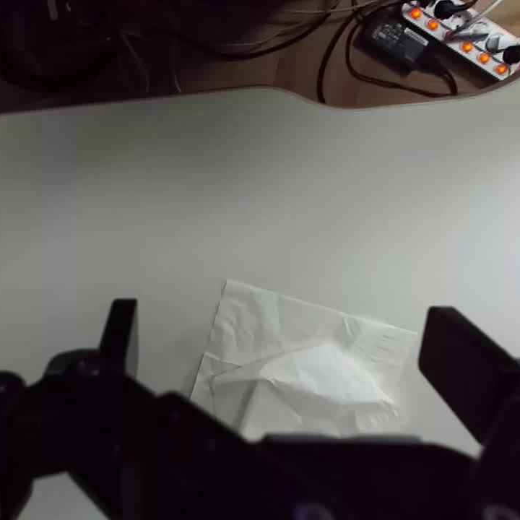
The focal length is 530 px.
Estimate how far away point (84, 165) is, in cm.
55.8
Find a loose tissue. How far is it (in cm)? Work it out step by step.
Pixel: (296, 361)
Edge pixels: (205, 349), (400, 404)
Apparent span = sqrt((400 - 205)^2 + (404 - 349)^2) = 203 px
True span ≈ 22.8 cm
Depth = focal length * true span / apparent span = 530 * 22.8 / 203 = 59.5 cm
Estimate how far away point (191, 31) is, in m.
1.308
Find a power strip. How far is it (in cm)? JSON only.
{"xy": [469, 46], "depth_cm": 122.3}
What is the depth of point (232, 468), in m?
0.079
